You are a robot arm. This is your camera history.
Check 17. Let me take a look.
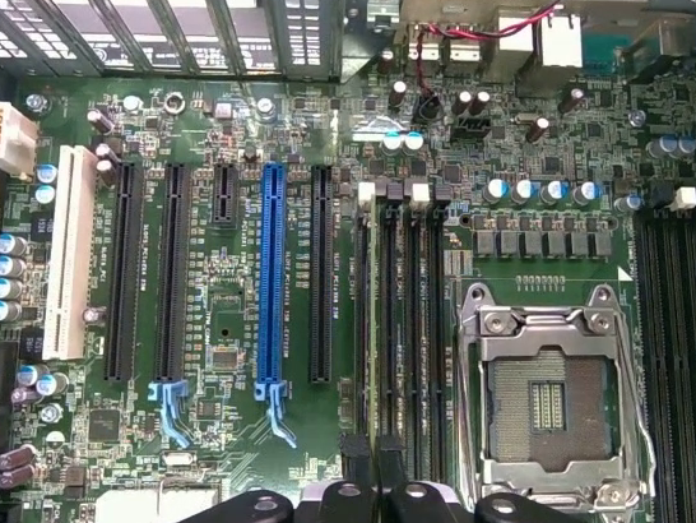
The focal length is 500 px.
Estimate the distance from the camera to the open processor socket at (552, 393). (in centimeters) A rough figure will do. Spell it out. twenty-one centimetres
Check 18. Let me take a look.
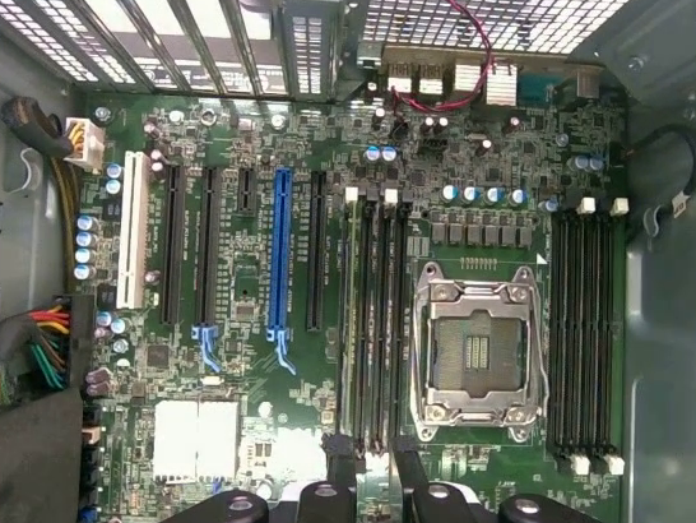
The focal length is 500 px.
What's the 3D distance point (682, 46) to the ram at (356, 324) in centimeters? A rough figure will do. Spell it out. twenty-one centimetres
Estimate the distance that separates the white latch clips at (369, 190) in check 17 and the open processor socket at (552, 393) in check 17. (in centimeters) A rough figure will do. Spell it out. twelve centimetres
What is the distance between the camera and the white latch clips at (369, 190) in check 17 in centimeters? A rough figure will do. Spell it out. twenty centimetres
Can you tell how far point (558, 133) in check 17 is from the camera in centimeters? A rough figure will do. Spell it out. twenty-three centimetres
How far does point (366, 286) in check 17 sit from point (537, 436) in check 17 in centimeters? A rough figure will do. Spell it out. ten centimetres
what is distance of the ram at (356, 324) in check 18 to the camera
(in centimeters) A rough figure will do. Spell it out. twenty-nine centimetres
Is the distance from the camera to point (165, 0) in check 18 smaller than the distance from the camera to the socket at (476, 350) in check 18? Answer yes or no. yes
